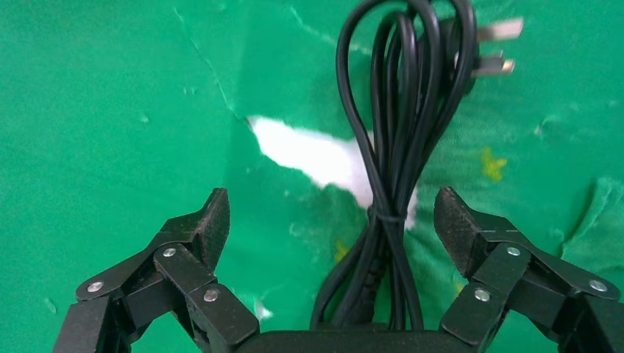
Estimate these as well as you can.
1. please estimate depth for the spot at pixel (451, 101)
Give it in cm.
The spot at pixel (451, 101) lies at roughly 14.0 centimetres from the camera.
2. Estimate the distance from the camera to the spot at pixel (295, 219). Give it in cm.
The distance between the lens and the spot at pixel (295, 219) is 19.8 centimetres.
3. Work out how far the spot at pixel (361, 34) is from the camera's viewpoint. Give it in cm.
Seen from the camera, the spot at pixel (361, 34) lies at a depth of 17.9 centimetres.
